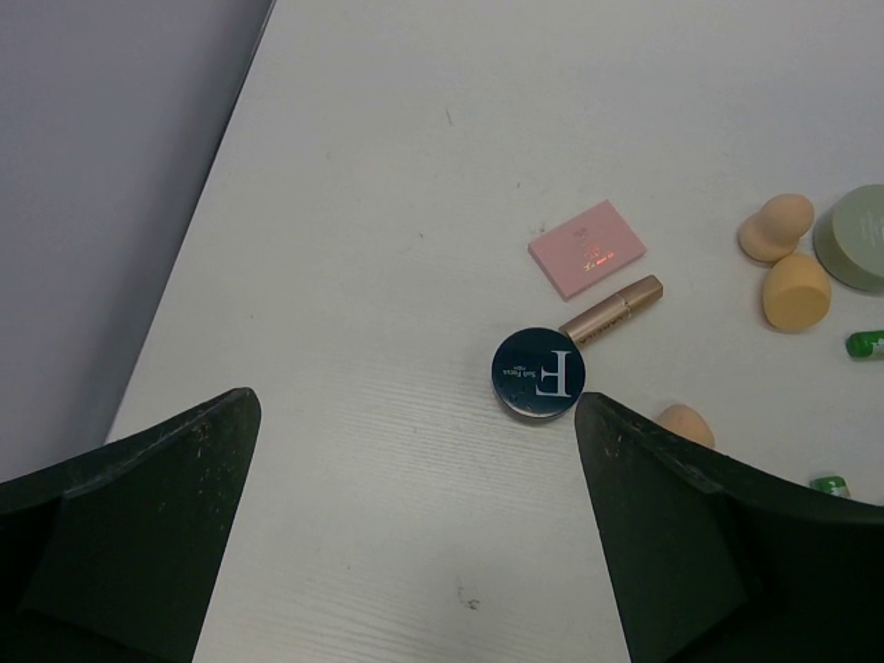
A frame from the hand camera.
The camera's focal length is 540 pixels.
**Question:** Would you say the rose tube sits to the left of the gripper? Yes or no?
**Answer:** No

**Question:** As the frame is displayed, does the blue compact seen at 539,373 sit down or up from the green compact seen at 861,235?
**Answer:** Down

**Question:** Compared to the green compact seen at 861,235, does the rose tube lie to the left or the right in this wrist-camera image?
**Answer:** Left

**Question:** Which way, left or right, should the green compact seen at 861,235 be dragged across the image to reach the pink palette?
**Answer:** Left

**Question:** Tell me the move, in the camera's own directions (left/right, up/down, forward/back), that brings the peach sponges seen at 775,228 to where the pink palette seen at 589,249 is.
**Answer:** Left: 120 mm, down: 9 mm, forward: 37 mm

